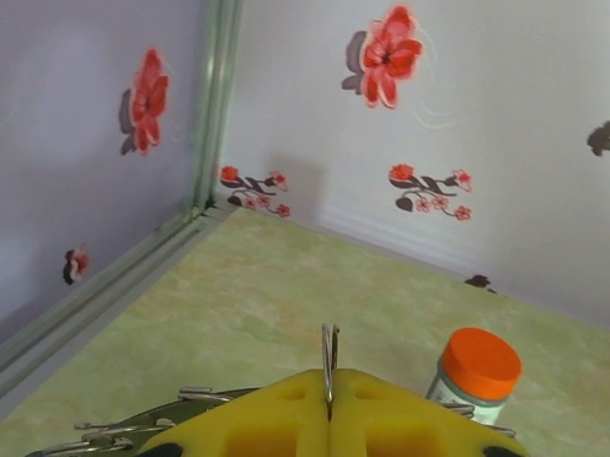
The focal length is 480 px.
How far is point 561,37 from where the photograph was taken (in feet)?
1.635

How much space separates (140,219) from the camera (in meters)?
0.604

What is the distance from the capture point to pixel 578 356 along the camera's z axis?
0.527m

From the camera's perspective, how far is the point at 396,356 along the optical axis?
0.472m

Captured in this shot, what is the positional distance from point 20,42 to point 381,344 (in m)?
0.404

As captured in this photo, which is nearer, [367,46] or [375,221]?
[367,46]

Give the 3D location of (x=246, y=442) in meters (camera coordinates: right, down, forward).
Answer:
(-0.009, 0.032, 0.073)

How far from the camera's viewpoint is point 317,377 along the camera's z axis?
0.283 ft

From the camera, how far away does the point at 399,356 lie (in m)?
0.473

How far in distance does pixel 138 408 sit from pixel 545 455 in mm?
334

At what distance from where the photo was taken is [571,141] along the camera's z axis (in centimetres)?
53.7

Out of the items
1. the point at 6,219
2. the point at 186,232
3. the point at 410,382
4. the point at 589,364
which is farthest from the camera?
the point at 186,232

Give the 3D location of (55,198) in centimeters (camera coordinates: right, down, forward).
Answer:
(-23.1, -2.8, 45.5)

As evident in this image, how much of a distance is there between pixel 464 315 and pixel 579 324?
160 millimetres

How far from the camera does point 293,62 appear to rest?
60.2 cm

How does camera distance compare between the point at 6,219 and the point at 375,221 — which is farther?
the point at 375,221

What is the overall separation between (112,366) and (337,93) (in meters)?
0.398

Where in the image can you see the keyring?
(330, 360)
